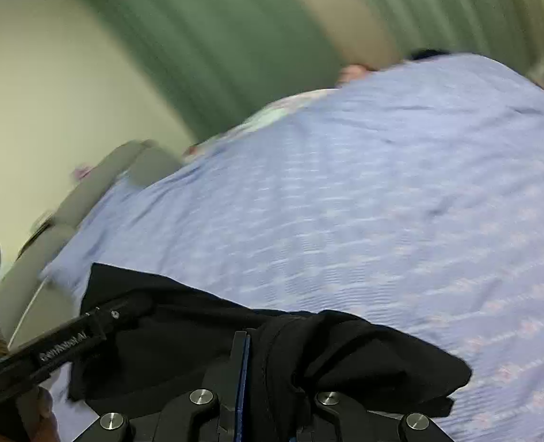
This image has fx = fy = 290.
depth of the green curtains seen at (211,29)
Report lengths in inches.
I'd say 72.3 in.

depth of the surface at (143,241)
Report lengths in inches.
I'd say 39.7 in.

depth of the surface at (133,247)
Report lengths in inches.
I'd say 39.0 in.

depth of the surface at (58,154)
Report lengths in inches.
I'd say 56.5 in.

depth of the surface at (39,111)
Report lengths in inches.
I'd say 53.1 in.

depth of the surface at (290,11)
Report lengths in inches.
I'd say 66.7 in.

